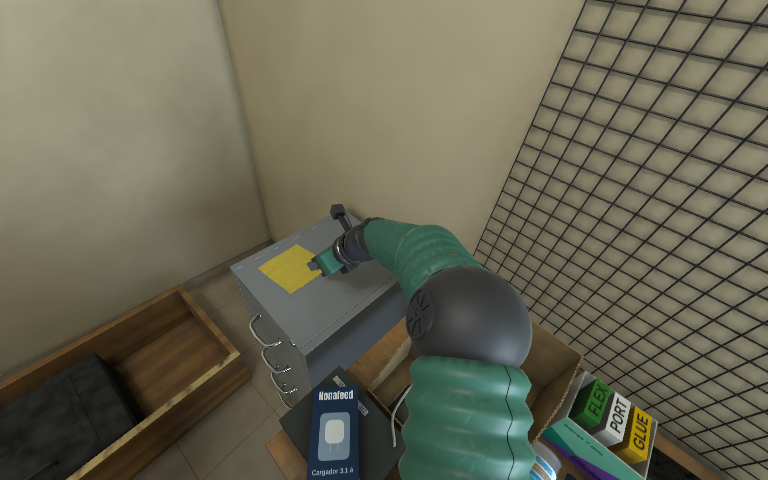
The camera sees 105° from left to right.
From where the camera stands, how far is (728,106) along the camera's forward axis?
1.196 feet

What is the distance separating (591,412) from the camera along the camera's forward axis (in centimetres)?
50.6

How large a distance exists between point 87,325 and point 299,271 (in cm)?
122.8

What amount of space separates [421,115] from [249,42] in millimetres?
770

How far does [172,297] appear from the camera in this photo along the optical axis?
1352 mm

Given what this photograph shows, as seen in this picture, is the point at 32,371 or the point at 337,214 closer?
the point at 337,214

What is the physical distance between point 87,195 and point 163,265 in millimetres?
458

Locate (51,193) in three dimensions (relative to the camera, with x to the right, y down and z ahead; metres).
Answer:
(-1.135, -0.159, 1.012)

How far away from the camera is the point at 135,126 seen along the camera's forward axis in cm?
108.0

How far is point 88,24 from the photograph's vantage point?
87.4cm

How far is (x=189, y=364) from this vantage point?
132.7cm

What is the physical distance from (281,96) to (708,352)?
126.5cm

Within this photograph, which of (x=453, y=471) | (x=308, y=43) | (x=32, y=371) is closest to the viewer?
(x=453, y=471)

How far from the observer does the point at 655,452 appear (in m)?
0.58

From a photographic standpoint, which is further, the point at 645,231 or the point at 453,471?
the point at 645,231

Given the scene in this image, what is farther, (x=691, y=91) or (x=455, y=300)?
(x=691, y=91)

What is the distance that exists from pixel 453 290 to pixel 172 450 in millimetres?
1456

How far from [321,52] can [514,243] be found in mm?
711

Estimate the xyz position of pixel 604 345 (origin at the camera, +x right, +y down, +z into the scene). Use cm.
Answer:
(45.9, 22.0, 61.8)

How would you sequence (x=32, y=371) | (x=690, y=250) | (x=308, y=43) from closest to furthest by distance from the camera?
(x=690, y=250), (x=308, y=43), (x=32, y=371)

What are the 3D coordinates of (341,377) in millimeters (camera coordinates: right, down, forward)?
(-84, 270, 583)

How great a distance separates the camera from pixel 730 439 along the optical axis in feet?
1.76

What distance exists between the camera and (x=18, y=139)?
35.22 inches
